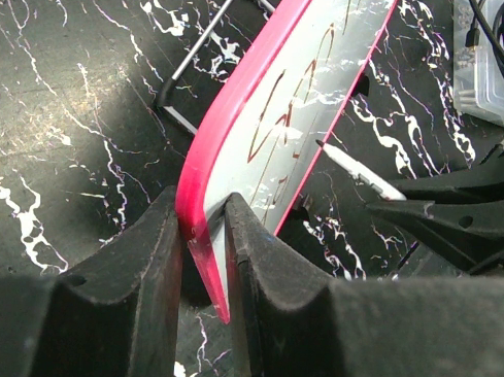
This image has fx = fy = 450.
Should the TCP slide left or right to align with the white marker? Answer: Right, no doubt.
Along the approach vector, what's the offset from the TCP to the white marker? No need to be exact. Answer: Something like 92 mm.
